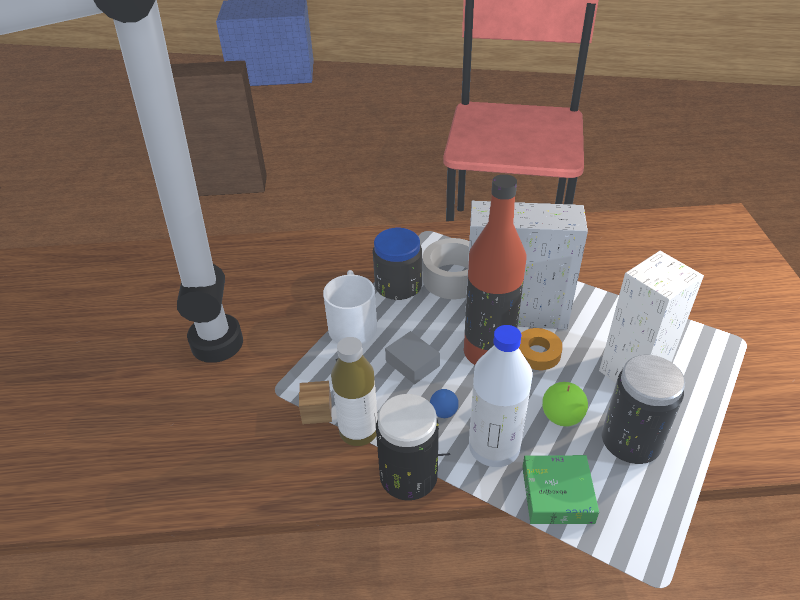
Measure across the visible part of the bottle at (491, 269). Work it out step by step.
Actual size ≈ 7.3 cm
Endpoints: (468, 268), (524, 271)
Apparent size = √((524 - 468)² + (271 - 268)²) = 56 px
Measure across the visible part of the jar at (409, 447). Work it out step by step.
Actual size ≈ 6.9 cm
Endpoints: (377, 447), (437, 447)
Apparent size = 437 - 377 = 60 px
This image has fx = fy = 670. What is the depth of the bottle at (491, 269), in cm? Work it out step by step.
Depth = focal length · actual size / apparent size = 670 · 7.3 / 56 = 87.3 cm
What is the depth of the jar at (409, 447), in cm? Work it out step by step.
Depth = focal length · actual size / apparent size = 670 · 6.9 / 60 = 77.0 cm
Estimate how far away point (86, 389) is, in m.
0.982
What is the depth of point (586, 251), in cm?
118.7
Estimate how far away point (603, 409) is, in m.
0.931
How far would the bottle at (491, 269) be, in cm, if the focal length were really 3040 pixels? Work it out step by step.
Depth = focal length · actual size / apparent size = 3040 · 7.3 / 56 = 396.3 cm
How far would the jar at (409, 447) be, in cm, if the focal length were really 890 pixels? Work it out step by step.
Depth = focal length · actual size / apparent size = 890 · 6.9 / 60 = 102.3 cm
